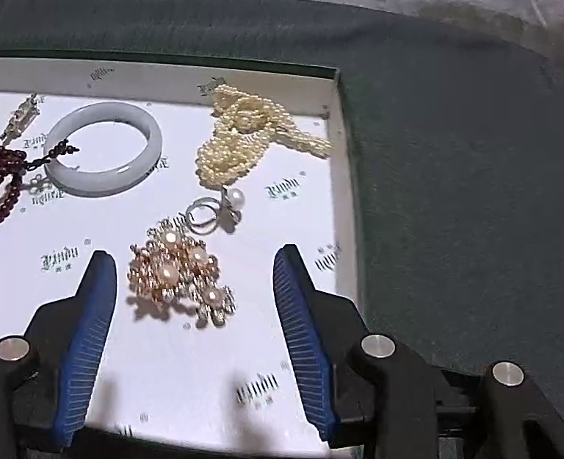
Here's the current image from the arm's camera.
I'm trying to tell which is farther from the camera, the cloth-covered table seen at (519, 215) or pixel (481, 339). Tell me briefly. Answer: The cloth-covered table seen at (519, 215), it's more distant.
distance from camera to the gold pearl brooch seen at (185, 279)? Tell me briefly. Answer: Close to 19.5cm.
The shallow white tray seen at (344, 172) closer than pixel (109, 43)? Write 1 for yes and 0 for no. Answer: 1
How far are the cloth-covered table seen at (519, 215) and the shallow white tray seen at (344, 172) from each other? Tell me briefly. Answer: Looks like 12.3cm.
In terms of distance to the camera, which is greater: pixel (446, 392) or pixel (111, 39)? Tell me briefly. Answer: That's pixel (111, 39).
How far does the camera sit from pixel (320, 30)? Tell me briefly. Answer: About 37.4cm.
